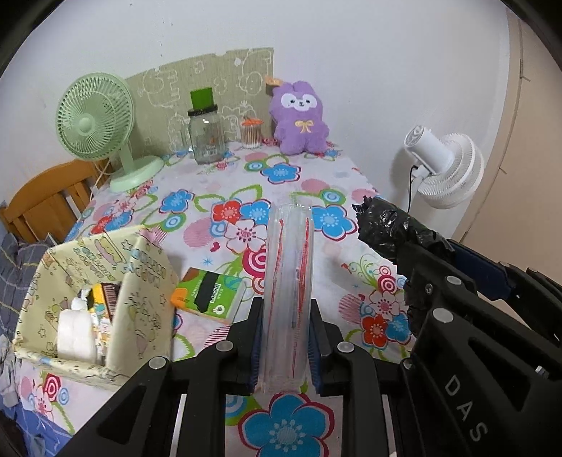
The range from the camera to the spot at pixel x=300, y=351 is 89mm.
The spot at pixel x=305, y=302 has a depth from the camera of 98mm.
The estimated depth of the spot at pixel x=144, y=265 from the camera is 177mm.
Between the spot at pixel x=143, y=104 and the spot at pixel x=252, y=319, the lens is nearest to the spot at pixel x=252, y=319.
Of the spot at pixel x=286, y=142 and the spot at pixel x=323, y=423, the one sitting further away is the spot at pixel x=286, y=142.
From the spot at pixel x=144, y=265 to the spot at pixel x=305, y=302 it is 160mm.
